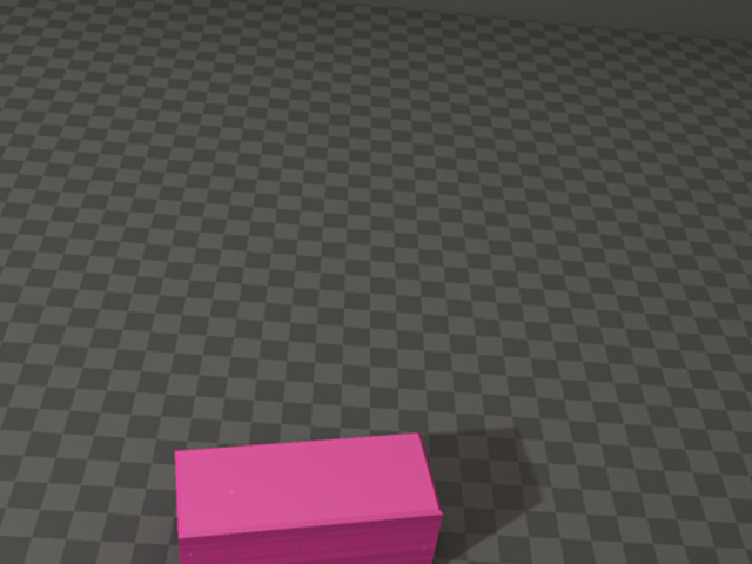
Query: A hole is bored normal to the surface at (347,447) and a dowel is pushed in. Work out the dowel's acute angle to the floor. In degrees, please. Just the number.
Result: 90
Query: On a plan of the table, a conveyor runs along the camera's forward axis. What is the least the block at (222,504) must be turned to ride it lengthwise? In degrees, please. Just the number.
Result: 75
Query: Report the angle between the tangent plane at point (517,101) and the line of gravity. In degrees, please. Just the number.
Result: 90
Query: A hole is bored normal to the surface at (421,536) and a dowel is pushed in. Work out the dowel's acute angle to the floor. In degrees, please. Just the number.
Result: 0
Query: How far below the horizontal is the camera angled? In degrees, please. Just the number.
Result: 40
